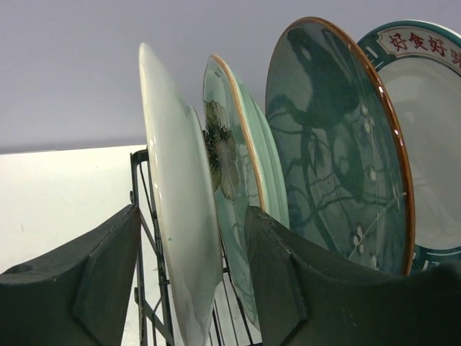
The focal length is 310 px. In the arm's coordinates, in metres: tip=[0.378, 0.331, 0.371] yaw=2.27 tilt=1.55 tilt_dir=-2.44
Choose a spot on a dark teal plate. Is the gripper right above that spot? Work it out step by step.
Dark teal plate: pixel (335, 144)
Going straight down, the gripper lands at: (192, 210)
Error right in the image: about 0.093 m
Error up in the image: about 0.068 m
Image right, in the arm's axes = (cos(yaw), sin(yaw)) = (cos(2.27), sin(2.27)) = (-0.644, 0.765)
Image up, in the arm's axes = (-sin(yaw), cos(yaw)) = (-0.765, -0.644)
Move = error right * image right + error up * image up = 0.093 * (-0.644, 0.765) + 0.068 * (-0.765, -0.644) = (-0.112, 0.027) m
Goal = tip + move = (0.378, 0.331) + (-0.112, 0.027) = (0.266, 0.358) m
Distance to move = sqrt((-0.112)^2 + 0.027^2) = 0.115 m
Lined up (within 0.02 m)? 0.115 >= 0.02, so no
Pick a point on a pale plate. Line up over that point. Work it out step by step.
Pale plate: pixel (180, 181)
Going straight down, the gripper lands at: (192, 210)
Error right in the image: about -0.005 m
Error up in the image: about 0.009 m
Image right, in the arm's axes = (cos(yaw), sin(yaw)) = (cos(2.27), sin(2.27)) = (-0.644, 0.765)
Image up, in the arm's axes = (-sin(yaw), cos(yaw)) = (-0.765, -0.644)
Move = error right * image right + error up * image up = -0.005 * (-0.644, 0.765) + 0.009 * (-0.765, -0.644) = (-0.004, -0.010) m
Goal = tip + move = (0.378, 0.331) + (-0.004, -0.010) = (0.374, 0.321) m
Distance to move = sqrt((-0.004)^2 + (-0.010)^2) = 0.011 m
Lined up before the move (within 0.02 m)? 0.011 < 0.02, so yes
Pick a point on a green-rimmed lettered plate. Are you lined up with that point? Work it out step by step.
Green-rimmed lettered plate: pixel (450, 138)
Going straight down, the gripper lands at: (192, 210)
Error right in the image: about 0.160 m
Error up in the image: about 0.060 m
Image right, in the arm's axes = (cos(yaw), sin(yaw)) = (cos(2.27), sin(2.27)) = (-0.644, 0.765)
Image up, in the arm's axes = (-sin(yaw), cos(yaw)) = (-0.765, -0.644)
Move = error right * image right + error up * image up = 0.160 * (-0.644, 0.765) + 0.060 * (-0.765, -0.644) = (-0.149, 0.084) m
Goal = tip + move = (0.378, 0.331) + (-0.149, 0.084) = (0.229, 0.415) m
Distance to move = sqrt((-0.149)^2 + 0.084^2) = 0.171 m
Lined up (within 0.02 m)? 0.171 >= 0.02, so no
